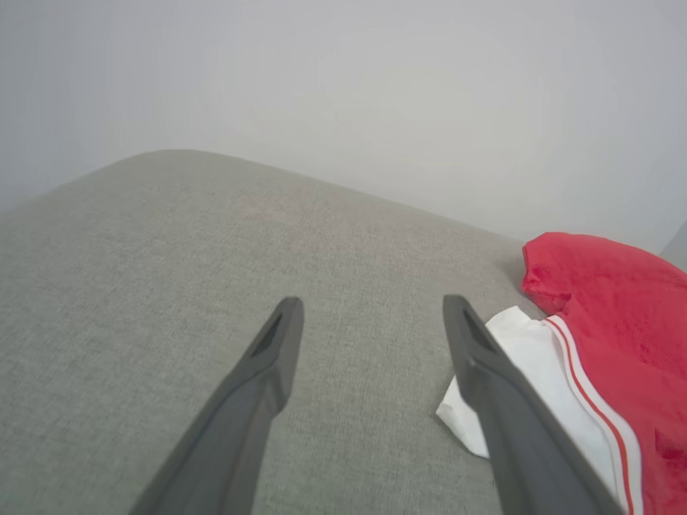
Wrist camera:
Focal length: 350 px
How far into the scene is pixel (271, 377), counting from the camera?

About 77mm.

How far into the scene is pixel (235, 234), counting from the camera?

About 323mm.

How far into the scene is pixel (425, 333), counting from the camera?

About 253mm.

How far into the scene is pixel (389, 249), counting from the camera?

About 340mm.

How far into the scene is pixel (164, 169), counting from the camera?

About 417mm.

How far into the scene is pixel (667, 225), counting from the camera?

About 614mm.

